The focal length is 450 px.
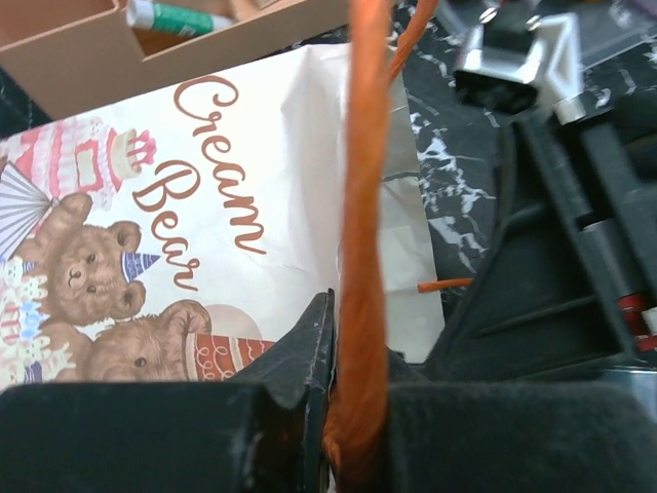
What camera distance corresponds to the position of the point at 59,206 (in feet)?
0.75

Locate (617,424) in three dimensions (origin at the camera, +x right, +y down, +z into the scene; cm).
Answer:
(2.1, 1.3, 3.2)

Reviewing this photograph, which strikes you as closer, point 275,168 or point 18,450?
point 18,450

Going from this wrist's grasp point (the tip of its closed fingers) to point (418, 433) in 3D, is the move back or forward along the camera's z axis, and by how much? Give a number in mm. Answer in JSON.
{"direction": "back", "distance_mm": 117}

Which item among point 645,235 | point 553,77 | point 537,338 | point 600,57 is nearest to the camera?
point 645,235

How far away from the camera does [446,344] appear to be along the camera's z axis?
18.4 cm

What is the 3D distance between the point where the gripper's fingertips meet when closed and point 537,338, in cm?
8.4

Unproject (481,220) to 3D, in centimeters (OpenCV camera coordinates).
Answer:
(11.9, -2.0, 34.1)

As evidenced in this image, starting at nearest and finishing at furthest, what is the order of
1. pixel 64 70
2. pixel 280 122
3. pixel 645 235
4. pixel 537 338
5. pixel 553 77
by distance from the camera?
pixel 645 235 → pixel 537 338 → pixel 553 77 → pixel 280 122 → pixel 64 70

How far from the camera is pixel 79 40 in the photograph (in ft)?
0.97

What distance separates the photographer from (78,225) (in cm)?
22.6

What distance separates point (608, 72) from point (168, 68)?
14.97 inches

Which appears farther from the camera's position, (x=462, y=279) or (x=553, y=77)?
(x=462, y=279)

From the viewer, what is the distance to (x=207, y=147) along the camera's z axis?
0.23 meters

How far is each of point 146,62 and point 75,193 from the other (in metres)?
0.15

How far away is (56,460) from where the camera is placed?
0.03 meters

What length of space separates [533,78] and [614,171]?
0.07 m

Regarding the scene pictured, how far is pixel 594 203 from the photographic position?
6.40 inches

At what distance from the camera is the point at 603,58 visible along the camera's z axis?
39.6 cm

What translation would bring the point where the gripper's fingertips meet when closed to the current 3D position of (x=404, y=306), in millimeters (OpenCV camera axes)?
(53, 23, 167)

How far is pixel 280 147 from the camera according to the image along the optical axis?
224 mm

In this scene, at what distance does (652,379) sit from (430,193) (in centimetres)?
21.6

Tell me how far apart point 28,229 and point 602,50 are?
1.548ft

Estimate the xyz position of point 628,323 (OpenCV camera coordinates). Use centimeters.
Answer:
(10.7, 2.7, 15.3)

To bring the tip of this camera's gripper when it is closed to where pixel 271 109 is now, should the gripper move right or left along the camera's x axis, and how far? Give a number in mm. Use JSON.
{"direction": "left", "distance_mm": 31}

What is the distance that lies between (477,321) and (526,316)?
0.02 m

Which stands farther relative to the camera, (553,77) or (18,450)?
(553,77)
